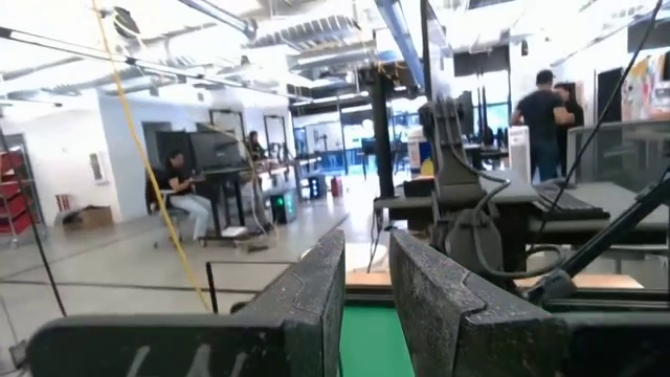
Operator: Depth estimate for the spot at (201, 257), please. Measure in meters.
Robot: 3.92 m
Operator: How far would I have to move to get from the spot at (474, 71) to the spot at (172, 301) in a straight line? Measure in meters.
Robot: 4.82 m
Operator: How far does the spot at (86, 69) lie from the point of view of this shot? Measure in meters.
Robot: 4.96 m
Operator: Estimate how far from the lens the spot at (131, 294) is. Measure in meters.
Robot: 3.06 m
